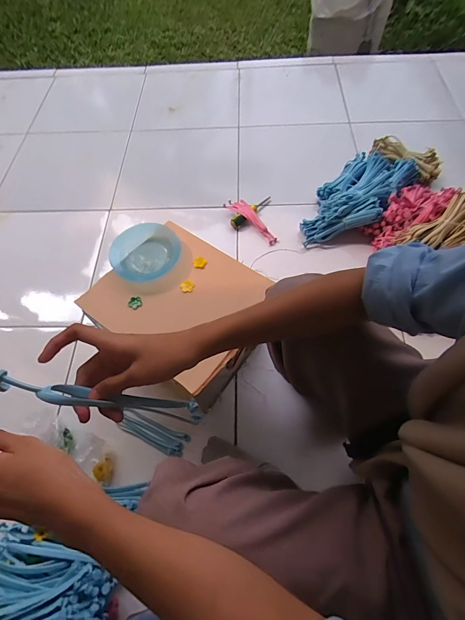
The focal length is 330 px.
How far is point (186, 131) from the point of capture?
117.6 centimetres

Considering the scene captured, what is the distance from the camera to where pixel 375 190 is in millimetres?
849

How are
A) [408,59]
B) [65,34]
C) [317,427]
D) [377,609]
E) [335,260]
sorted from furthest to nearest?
1. [65,34]
2. [408,59]
3. [335,260]
4. [317,427]
5. [377,609]

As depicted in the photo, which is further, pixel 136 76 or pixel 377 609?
pixel 136 76

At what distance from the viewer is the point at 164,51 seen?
5.830 ft

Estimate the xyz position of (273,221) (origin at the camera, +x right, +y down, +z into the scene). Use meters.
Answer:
(0.115, -0.247, 0.919)

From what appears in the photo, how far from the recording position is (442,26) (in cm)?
148.4

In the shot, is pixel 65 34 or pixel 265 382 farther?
pixel 65 34

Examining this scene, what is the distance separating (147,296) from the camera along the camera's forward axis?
57.4 centimetres

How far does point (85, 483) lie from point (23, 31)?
2522 millimetres

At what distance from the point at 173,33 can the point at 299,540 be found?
7.679 ft

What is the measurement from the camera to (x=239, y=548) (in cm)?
28.9

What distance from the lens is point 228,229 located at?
92.3cm

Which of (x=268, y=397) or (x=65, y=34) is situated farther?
(x=65, y=34)

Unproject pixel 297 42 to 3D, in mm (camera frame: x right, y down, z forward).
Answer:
(374, -1529, 1878)

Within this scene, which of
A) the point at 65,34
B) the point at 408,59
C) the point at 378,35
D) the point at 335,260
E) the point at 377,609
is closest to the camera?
the point at 377,609

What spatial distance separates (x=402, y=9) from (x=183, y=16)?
1.185 m

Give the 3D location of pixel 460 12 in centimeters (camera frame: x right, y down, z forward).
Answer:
(101.9, -133.0, 146.8)

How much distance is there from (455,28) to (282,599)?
2170 millimetres

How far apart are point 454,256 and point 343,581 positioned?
329mm

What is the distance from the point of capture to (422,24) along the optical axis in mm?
1643

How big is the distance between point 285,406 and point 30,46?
7.622ft

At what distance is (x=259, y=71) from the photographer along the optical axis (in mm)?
1263
